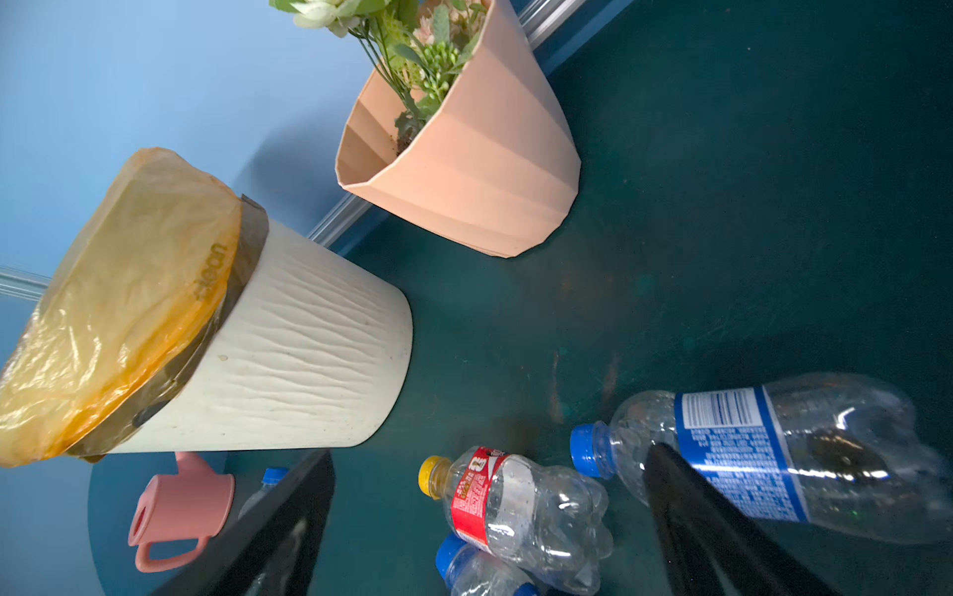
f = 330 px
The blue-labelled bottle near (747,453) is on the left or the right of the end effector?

right

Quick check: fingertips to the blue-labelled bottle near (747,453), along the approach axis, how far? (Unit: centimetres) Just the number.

3.9

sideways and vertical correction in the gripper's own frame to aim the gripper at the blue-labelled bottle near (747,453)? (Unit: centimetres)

12.6 to the right, 5.1 down

